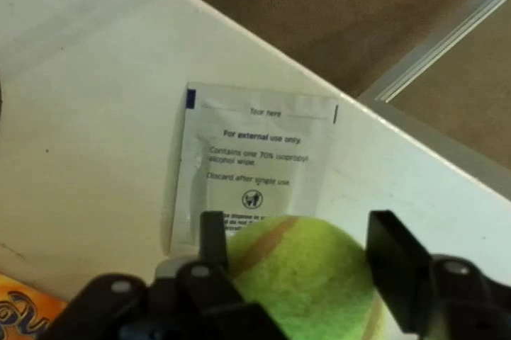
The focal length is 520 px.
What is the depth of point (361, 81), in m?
1.308
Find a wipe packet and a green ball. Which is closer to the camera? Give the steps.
Wipe packet: pixel (256, 131), depth ~ 21.5 cm
Green ball: pixel (298, 265), depth ~ 15.6 cm
Comparison: 15.6 < 21.5
Answer: green ball
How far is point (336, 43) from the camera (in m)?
1.271
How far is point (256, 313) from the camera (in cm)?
10.2
